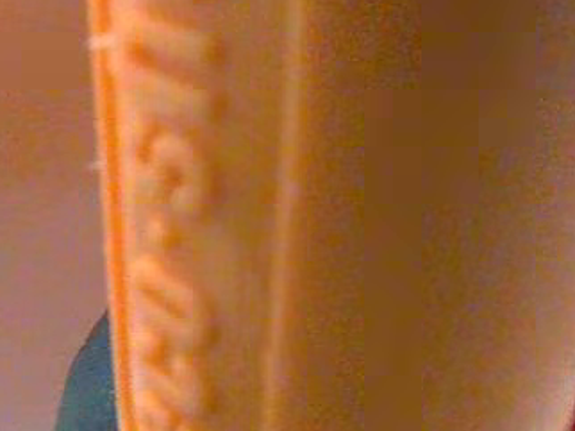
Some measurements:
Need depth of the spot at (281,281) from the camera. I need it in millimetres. approximately 55mm
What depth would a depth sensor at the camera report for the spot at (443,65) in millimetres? approximately 46mm
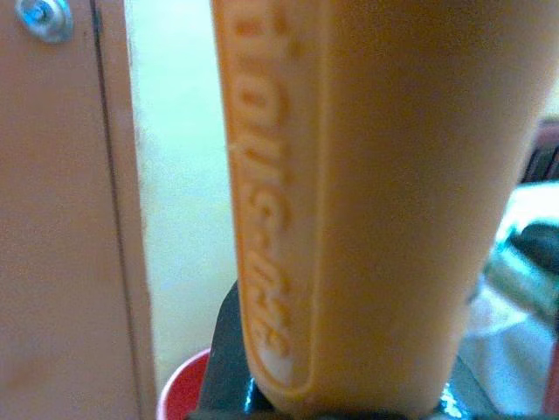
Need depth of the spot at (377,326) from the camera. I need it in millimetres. approximately 57mm
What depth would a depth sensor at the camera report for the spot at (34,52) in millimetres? approximately 455mm
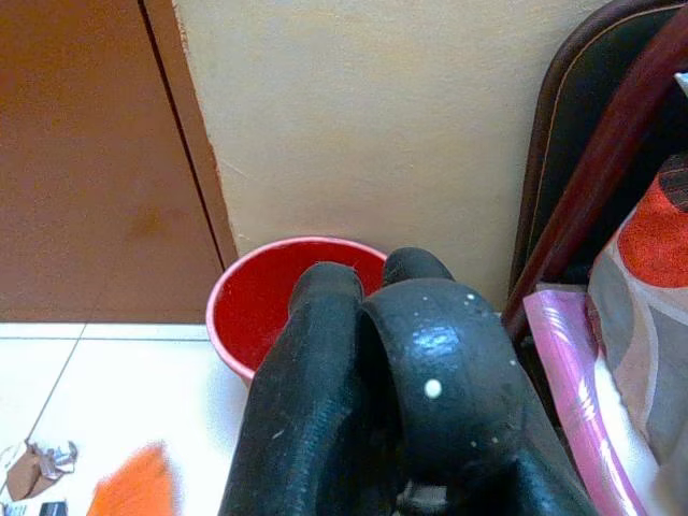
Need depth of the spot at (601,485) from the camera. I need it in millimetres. approximately 423mm
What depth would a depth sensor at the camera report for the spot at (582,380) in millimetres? approximately 477mm
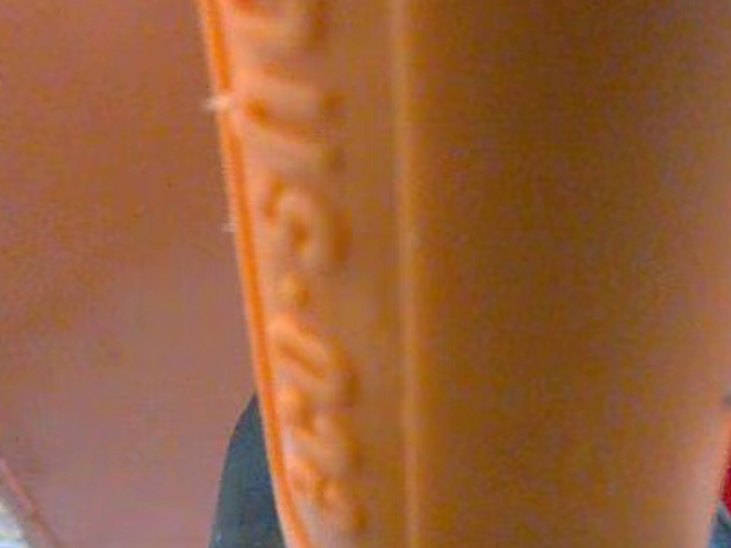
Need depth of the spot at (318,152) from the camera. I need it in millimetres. approximately 53mm
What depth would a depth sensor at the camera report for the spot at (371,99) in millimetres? approximately 49mm
